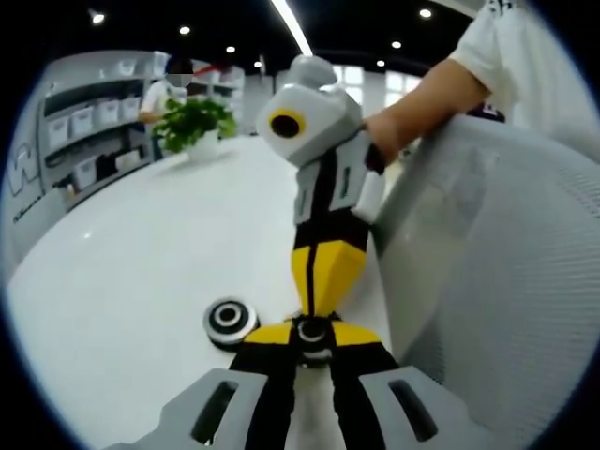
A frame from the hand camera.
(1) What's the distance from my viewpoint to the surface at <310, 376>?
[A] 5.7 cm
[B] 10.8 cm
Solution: [B] 10.8 cm
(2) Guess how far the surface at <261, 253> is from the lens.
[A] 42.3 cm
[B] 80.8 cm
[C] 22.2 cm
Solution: [C] 22.2 cm
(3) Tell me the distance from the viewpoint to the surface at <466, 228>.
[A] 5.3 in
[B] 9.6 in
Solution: [A] 5.3 in
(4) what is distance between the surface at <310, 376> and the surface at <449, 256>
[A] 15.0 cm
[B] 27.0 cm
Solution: [A] 15.0 cm
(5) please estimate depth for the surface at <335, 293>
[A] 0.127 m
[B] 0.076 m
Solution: [A] 0.127 m
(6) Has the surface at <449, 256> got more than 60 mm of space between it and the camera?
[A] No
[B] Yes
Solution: [B] Yes
